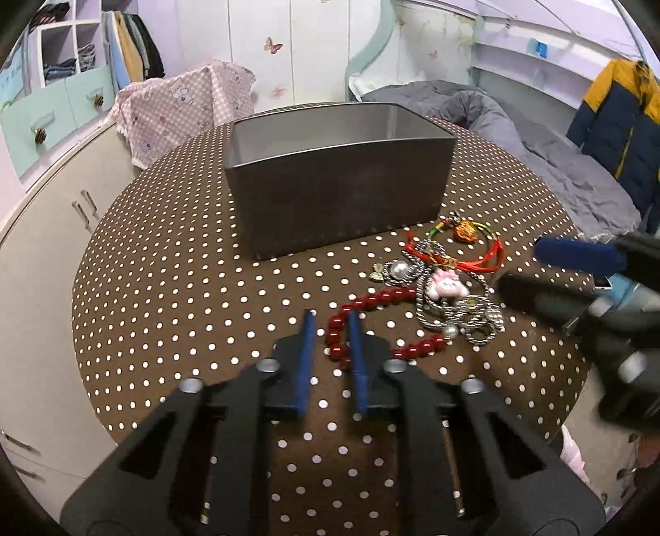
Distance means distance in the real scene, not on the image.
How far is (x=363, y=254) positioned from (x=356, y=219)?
0.075 ft

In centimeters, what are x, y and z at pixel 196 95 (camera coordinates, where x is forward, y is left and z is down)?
(76.9, 53.7, -63.7)

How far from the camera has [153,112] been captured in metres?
0.741

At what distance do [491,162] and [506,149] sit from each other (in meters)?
0.575

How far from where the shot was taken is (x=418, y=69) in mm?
1496

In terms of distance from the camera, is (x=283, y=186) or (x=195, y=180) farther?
(x=195, y=180)

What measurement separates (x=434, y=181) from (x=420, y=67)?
2019 mm

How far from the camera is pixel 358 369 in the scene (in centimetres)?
8.0

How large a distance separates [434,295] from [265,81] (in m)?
1.776

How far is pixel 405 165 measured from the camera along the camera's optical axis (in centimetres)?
14.1

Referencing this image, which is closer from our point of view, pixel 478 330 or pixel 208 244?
pixel 478 330

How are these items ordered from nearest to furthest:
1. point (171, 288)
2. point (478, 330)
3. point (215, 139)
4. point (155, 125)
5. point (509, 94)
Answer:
point (478, 330) → point (171, 288) → point (215, 139) → point (155, 125) → point (509, 94)

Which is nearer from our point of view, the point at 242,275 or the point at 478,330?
the point at 478,330

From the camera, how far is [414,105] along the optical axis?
1.164 meters

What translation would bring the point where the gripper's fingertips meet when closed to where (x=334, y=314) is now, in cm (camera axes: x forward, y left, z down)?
(0.2, -0.2, -0.3)

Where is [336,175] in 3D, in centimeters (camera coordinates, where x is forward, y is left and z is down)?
(13.4, -0.3, -4.3)

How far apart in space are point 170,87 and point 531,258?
118.2 centimetres

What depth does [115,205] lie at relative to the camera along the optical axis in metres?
0.231

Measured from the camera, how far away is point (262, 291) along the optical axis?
145mm

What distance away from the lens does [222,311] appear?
0.135 m

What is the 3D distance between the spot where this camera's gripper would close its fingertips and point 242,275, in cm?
6.3

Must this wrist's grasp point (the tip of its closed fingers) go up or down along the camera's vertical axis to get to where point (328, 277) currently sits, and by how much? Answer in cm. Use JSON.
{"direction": "up", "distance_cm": 2.2}

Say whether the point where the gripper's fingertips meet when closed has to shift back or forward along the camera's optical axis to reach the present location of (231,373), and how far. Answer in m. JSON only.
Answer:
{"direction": "back", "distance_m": 0.021}

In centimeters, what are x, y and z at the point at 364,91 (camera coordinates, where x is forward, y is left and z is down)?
(139.1, -21.3, -105.1)

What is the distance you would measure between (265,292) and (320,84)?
70.87 inches

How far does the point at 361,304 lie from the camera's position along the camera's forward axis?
0.433ft

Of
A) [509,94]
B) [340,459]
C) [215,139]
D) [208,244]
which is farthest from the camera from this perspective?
[509,94]
